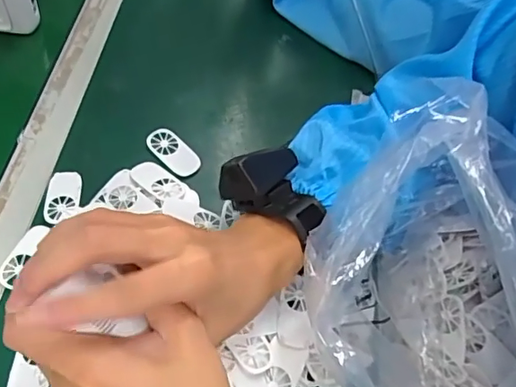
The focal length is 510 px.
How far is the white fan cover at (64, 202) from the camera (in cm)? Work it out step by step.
Edge pixels: (61, 172), (55, 225)
True size ≈ 4.6 cm
Size in the image = √((61 − 55)² + (225 − 172)²) = 53 px
Depth = focal length × true size / size in the image = 510 × 4.6 / 53 = 44.3 cm
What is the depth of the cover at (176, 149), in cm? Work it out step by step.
Edge pixels: (151, 132), (195, 174)
True size ≈ 5.7 cm
Size in the image = √((195 − 151)² + (174 − 132)²) = 61 px
Depth = focal length × true size / size in the image = 510 × 5.7 / 61 = 47.7 cm
